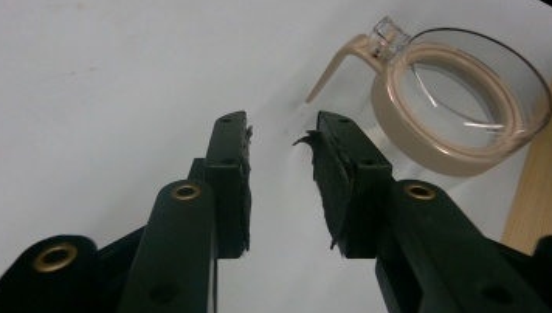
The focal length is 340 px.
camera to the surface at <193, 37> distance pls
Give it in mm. ~284 millimetres.
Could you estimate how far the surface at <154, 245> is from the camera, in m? ~0.060 metres.
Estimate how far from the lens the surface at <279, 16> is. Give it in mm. ~325 millimetres.
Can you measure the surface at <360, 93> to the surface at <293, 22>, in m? ~0.097 metres.
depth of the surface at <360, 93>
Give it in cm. ~30.2 centimetres.
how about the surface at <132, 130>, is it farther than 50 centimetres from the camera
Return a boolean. False
